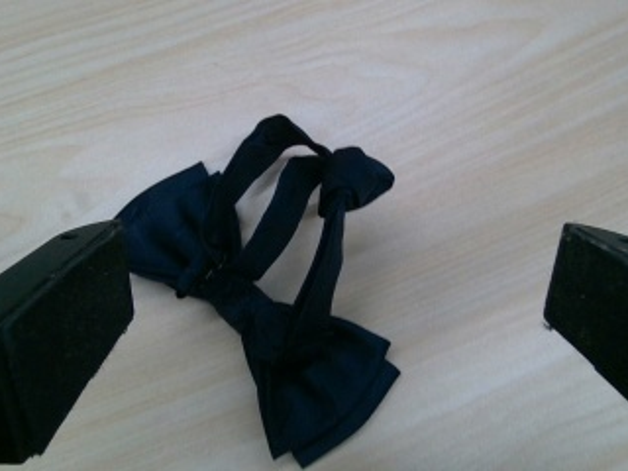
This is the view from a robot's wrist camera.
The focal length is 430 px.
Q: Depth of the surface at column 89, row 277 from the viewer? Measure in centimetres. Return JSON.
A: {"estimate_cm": 7.8}
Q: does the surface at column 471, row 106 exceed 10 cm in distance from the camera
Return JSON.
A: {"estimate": true}
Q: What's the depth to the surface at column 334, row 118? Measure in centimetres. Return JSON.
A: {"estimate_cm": 18.1}
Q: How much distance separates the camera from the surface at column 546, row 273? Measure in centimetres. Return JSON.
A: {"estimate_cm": 16.6}
